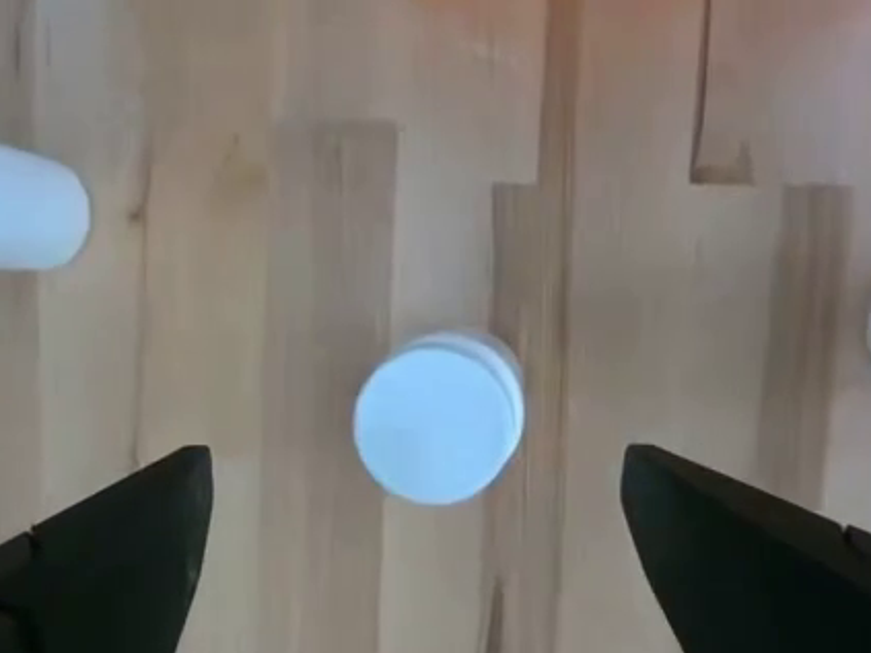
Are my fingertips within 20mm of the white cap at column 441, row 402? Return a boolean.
false
